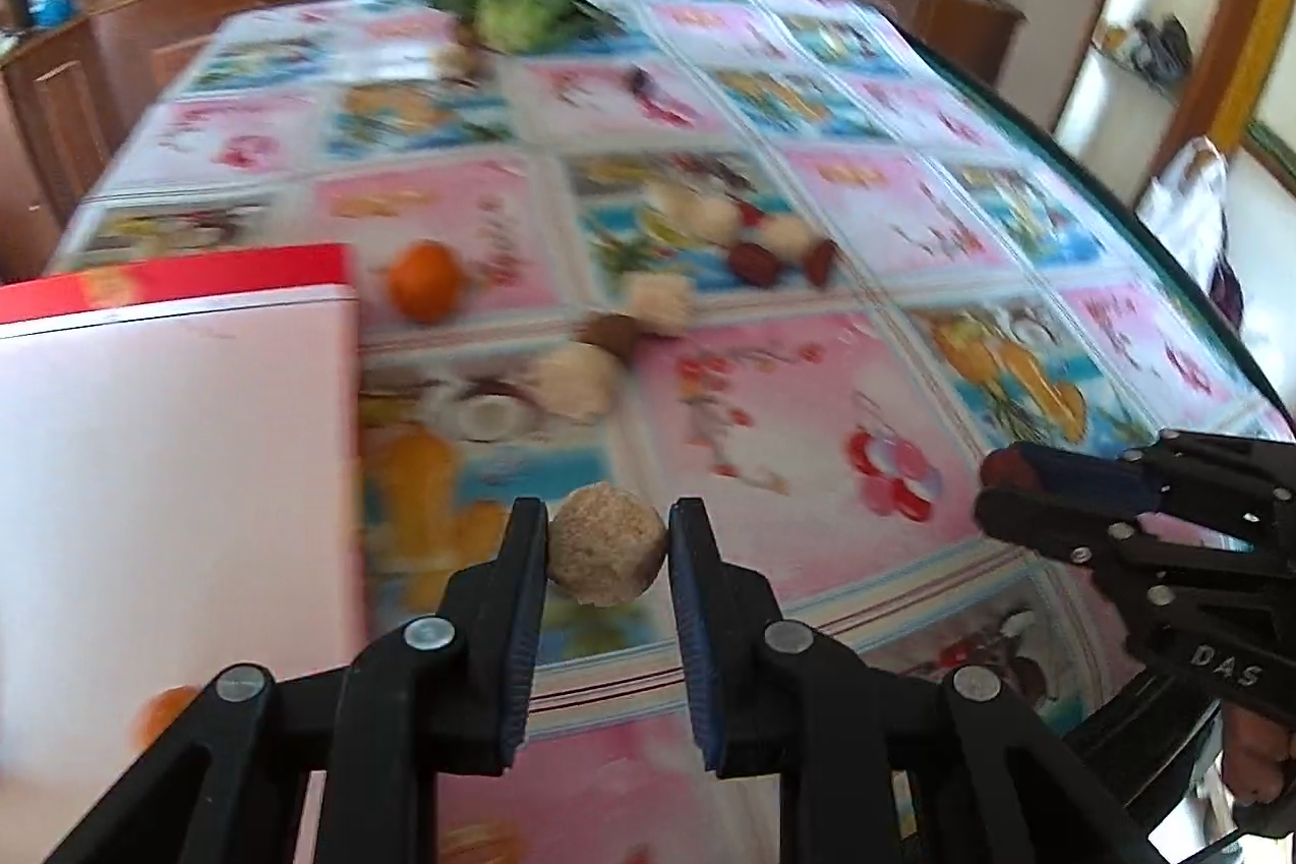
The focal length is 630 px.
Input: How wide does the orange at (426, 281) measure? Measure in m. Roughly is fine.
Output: 0.03 metres, roughly.
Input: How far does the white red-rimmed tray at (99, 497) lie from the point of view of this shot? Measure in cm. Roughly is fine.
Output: Maybe 17 centimetres.
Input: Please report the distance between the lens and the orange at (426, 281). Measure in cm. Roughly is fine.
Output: I'd say 24 centimetres.
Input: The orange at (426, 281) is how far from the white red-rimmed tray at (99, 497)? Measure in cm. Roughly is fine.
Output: I'd say 16 centimetres.
